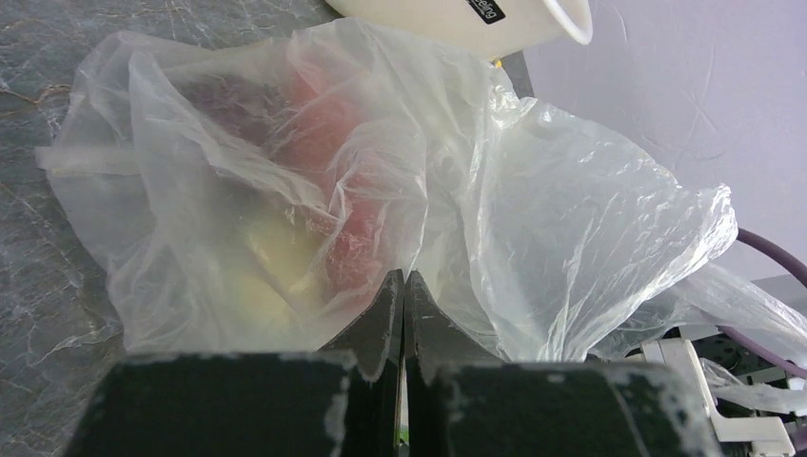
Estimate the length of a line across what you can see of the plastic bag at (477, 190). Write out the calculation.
True size ≈ 28.5 cm
Edge pixels: (51, 180), (728, 196)
Size in the image = √((728 - 51)² + (196 - 180)²) = 677 px
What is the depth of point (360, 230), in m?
0.183
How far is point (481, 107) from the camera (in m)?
0.195
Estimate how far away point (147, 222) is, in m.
0.172
